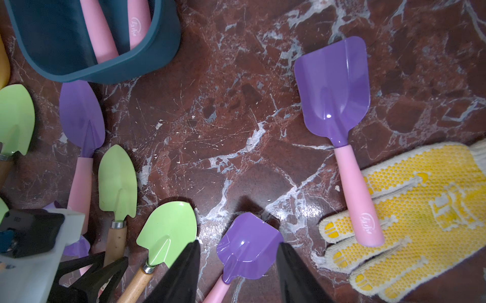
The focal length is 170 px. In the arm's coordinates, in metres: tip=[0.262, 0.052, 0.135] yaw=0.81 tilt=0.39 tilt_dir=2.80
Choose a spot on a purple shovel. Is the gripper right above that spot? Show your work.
Purple shovel: pixel (247, 247)
Spot straight below the gripper: (255, 182)
Gap right in the picture ≈ -0.008 m
Gap up in the picture ≈ -0.081 m
Picture right, in the arm's axes = (cos(yaw), sin(yaw)) = (cos(0.81), sin(0.81)) = (0.689, 0.724)
Picture up, in the arm's axes = (-sin(yaw), cos(yaw)) = (-0.724, 0.689)
Move = gap right × picture right + gap up × picture up = -0.008 × (0.689, 0.724) + (-0.081) × (-0.724, 0.689) = (0.053, -0.062) m
New position = tip + move = (0.262, 0.052) + (0.053, -0.062) = (0.315, -0.010) m
Distance to move = √(0.053² + (-0.062)²) = 0.082 m
Lined up (within 0.02 m)? 0.082 ≥ 0.02, so no
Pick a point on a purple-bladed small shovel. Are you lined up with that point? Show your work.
Purple-bladed small shovel: pixel (80, 110)
Spot straight below the gripper: (255, 182)
Gap right in the picture ≈ -0.248 m
Gap up in the picture ≈ 0.087 m
Picture right, in the arm's axes = (cos(yaw), sin(yaw)) = (cos(0.81), sin(0.81)) = (0.689, 0.724)
Picture up, in the arm's axes = (-sin(yaw), cos(yaw)) = (-0.724, 0.689)
Move = gap right × picture right + gap up × picture up = -0.248 × (0.689, 0.724) + 0.087 × (-0.724, 0.689) = (-0.234, -0.120) m
New position = tip + move = (0.262, 0.052) + (-0.234, -0.120) = (0.028, -0.068) m
Distance to move = √((-0.234)² + (-0.120)²) = 0.263 m
Lined up (within 0.02 m)? 0.263 ≥ 0.02, so no
